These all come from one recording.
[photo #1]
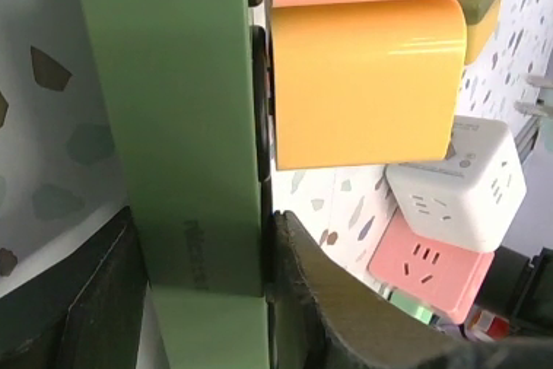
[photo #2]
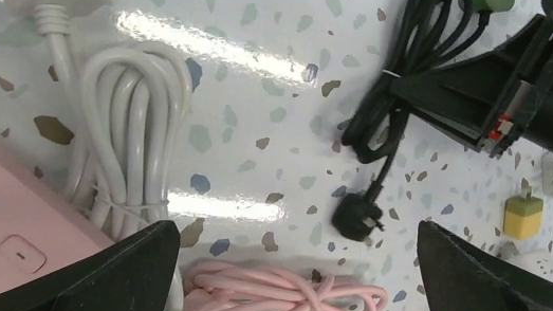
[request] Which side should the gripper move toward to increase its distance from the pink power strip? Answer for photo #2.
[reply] Right.
